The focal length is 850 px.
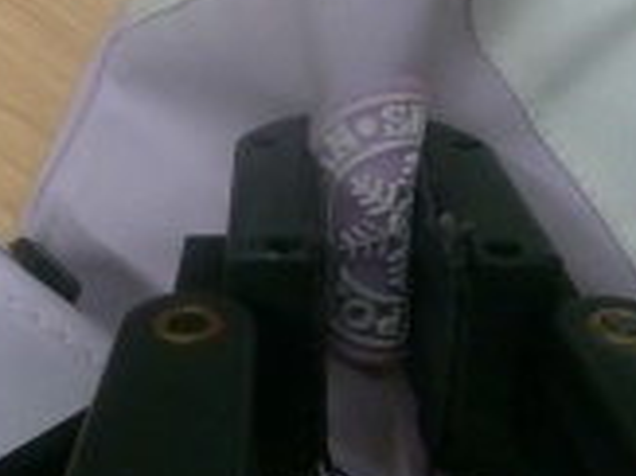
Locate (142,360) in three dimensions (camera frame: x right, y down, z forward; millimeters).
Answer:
(-14, 10, 67)

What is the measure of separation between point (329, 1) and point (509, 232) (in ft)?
0.13

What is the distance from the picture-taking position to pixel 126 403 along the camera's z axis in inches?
2.45

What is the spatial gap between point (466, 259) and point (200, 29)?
0.194ft

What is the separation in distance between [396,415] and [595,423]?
34 millimetres

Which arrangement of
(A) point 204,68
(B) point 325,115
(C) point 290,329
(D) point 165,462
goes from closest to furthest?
1. (D) point 165,462
2. (C) point 290,329
3. (B) point 325,115
4. (A) point 204,68

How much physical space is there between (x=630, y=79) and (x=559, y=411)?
65mm

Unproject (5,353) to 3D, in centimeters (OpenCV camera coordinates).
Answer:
(-3.6, 1.3, 9.6)

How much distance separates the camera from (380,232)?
9.5cm

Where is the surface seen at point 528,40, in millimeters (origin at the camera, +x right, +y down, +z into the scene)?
(30, -28, 120)

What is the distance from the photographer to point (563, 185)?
118 millimetres

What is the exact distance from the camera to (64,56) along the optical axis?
0.657 feet

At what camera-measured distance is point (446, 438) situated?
0.273 ft

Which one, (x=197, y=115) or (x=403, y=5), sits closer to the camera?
(x=403, y=5)

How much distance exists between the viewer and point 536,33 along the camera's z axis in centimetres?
12.0

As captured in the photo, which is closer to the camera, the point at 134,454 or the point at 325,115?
the point at 134,454

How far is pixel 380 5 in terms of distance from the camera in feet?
0.34

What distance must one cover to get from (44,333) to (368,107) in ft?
0.15

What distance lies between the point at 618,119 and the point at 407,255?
1.79 inches

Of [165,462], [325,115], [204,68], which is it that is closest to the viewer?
[165,462]

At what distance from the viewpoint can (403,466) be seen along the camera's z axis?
0.314ft

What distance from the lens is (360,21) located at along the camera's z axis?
102 mm
